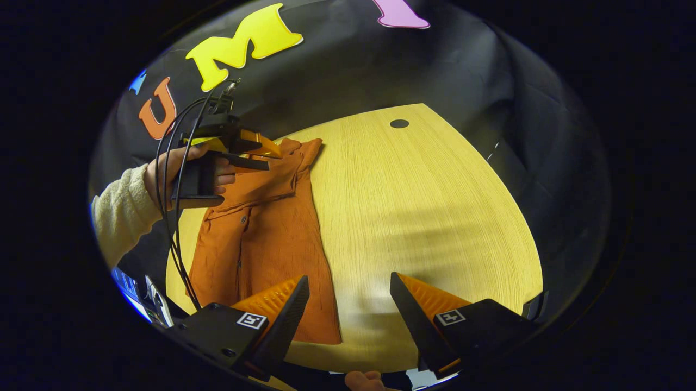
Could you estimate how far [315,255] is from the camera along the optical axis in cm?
27.3

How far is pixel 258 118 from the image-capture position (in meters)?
0.48

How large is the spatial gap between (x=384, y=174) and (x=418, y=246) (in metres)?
0.18

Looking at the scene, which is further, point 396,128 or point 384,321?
point 396,128

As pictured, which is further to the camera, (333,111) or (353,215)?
(333,111)

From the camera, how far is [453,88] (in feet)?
1.32

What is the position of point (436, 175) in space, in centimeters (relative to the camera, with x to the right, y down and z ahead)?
(17.0, -5.5, 30.6)

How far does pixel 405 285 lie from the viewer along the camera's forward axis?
0.383ft

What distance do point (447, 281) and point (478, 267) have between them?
0.175 ft

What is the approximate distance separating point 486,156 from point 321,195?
32.28 inches

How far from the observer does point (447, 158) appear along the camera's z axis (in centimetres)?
32.3

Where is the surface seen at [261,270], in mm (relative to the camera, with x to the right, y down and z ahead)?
(-164, 149, 273)

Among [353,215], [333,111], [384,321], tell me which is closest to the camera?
[384,321]

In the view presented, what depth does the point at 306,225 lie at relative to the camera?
0.32 metres

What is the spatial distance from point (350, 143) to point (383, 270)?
36.5cm

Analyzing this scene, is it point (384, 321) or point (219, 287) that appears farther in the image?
point (219, 287)

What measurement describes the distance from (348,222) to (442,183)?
7.59 inches

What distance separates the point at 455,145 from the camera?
33.7 centimetres

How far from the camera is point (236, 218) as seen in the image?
38.3 centimetres

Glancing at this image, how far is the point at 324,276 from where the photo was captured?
0.25 meters

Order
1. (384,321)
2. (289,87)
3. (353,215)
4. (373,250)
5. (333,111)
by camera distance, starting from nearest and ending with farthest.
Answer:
(384,321)
(373,250)
(353,215)
(289,87)
(333,111)

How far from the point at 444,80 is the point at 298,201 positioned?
0.62m

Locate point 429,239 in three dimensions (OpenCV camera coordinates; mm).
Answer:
(122, 69, 240)
